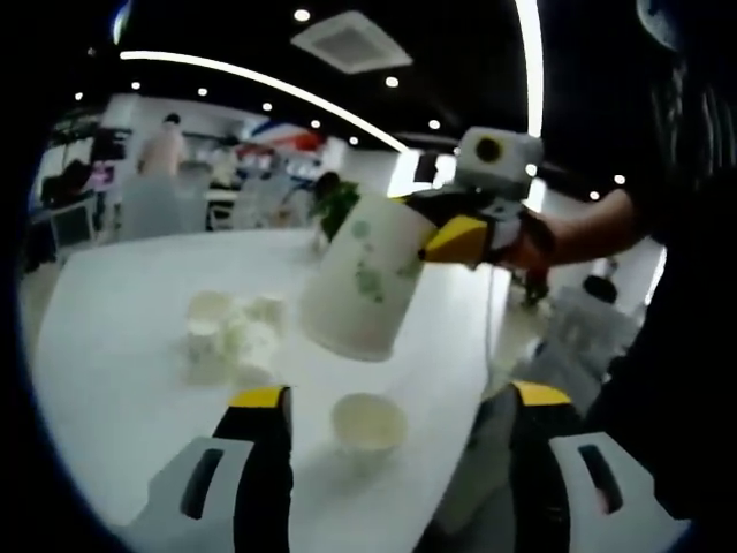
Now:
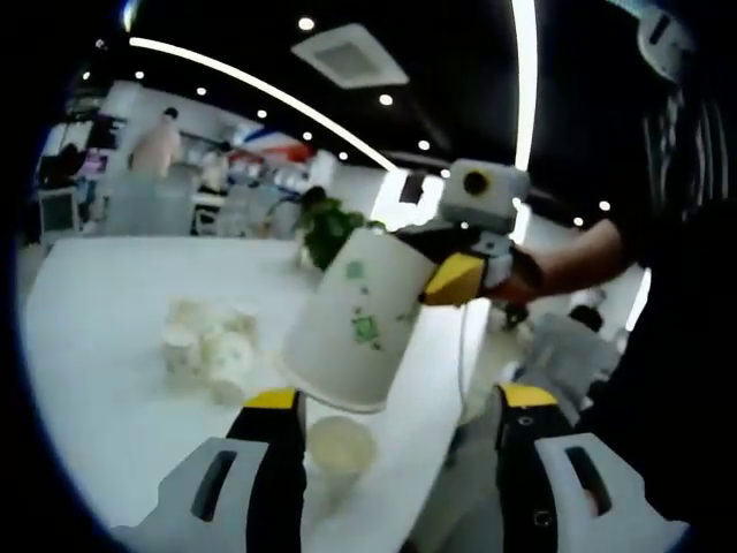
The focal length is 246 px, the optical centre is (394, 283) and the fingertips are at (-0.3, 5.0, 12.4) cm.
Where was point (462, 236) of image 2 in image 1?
[472, 200]
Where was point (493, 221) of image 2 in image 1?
[506, 186]
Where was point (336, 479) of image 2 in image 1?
[363, 456]
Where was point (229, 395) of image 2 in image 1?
[255, 379]
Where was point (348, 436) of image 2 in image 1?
[375, 413]
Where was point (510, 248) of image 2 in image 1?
[521, 213]
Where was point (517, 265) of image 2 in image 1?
[527, 230]
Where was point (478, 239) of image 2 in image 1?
[489, 203]
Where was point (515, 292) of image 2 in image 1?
[527, 258]
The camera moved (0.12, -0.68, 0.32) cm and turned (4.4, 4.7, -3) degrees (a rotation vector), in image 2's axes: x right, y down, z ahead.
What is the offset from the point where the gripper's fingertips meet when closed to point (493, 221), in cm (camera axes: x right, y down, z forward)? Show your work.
Match in image 1: (506, 186)
Lens distortion: too large to triangulate
Depth ~ 21.2 cm
Right of the camera ~ 9.3 cm
Down from the camera ~ -5.8 cm
Offset = (right, down, depth) - fingertips = (9.3, -5.8, 21.2) - (-0.3, 5.0, 12.4) = (9.6, -10.8, 8.8) cm
Would closing now pinch that exact spot? no
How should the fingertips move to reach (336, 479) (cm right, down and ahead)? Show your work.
Match in image 1: (363, 456)
Lens distortion: too large to triangulate
Depth ~ 15.9 cm
Right of the camera ~ -5.0 cm
Down from the camera ~ 17.1 cm
Offset = (right, down, depth) - fingertips = (-5.0, 17.1, 15.9) - (-0.3, 5.0, 12.4) = (-4.7, 12.1, 3.5) cm
Would closing now pinch that exact spot? no
